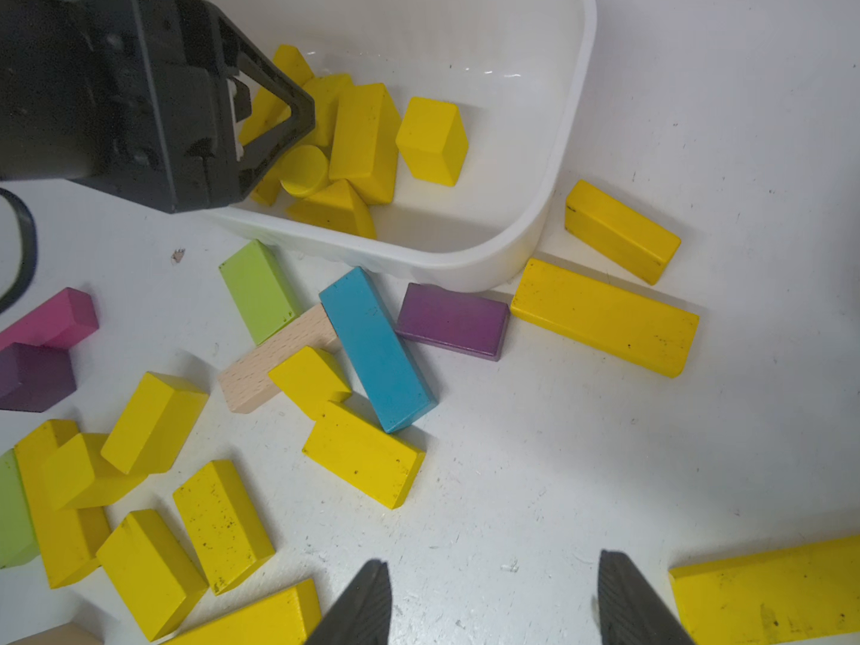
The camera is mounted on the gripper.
Input: Looking at the image, how far left or right of the fingertips is the yellow bar located at [613, 320] (centimetres)?
Output: Right 7.2 centimetres.
Input: Could you tell me how far to the left or right the small yellow block located at [158, 581] is from the fingers (centimetres)?
Output: Left 17.4 centimetres.
Input: How far away along the pointing direction is the yellow bar located at [613, 320] from the gripper fingertips (centimetres)?
Output: 13.0 centimetres.
